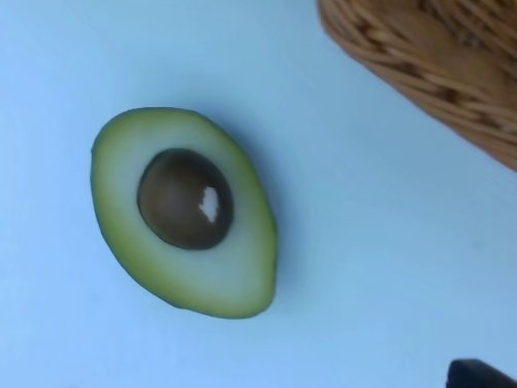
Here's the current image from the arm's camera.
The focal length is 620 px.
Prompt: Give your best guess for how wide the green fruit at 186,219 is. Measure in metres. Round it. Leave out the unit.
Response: 0.07

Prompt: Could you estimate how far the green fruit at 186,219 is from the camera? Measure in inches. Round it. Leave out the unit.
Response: 9

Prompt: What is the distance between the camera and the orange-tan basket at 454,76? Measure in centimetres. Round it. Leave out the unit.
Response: 21

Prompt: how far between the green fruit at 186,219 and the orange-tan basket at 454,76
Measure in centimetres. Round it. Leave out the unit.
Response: 10

